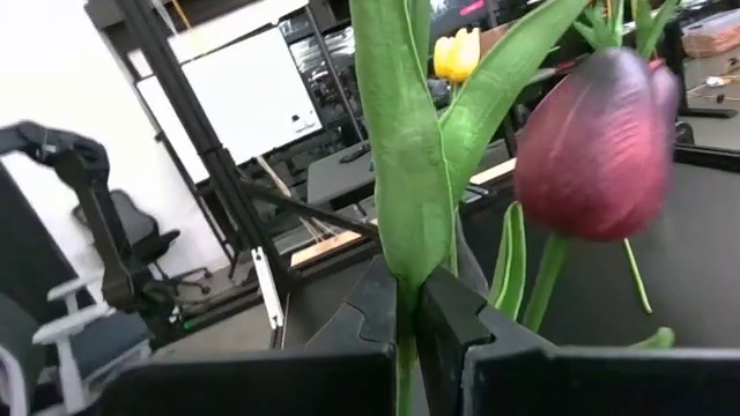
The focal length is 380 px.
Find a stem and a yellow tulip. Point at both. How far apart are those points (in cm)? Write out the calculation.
Stem: pixel (645, 305), depth ≈ 38.6 cm
Yellow tulip: pixel (456, 50), depth ≈ 37.0 cm
Difference in the image plane ≈ 32.7 cm
Depth difference = 38.6 − 37.0 = 1.6 cm
Straight-line distance = √(difference in the image plane² + depth difference²) = √(32.7² + 1.6²) = 32.7 cm
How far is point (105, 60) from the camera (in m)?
2.951
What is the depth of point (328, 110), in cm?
348.5
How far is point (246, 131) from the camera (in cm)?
311.9
